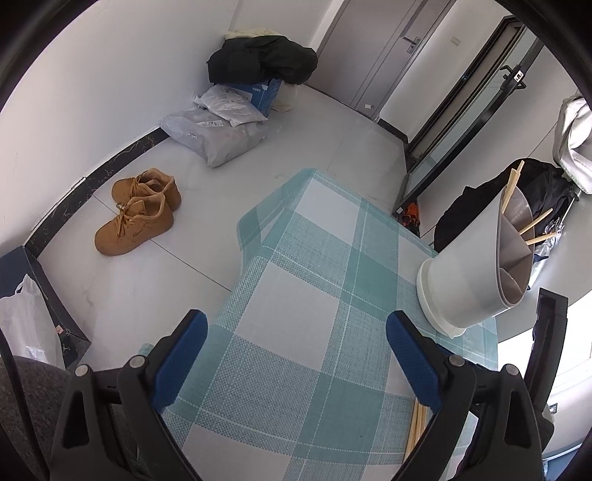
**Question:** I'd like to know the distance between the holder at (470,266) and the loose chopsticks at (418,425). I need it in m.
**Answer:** 0.169 m

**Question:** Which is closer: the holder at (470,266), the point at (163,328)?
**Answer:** The holder at (470,266)

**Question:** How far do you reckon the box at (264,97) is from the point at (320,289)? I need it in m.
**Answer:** 1.089 m

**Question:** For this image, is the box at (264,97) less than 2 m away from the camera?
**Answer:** Yep

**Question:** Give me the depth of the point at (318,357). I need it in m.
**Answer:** 0.168 m

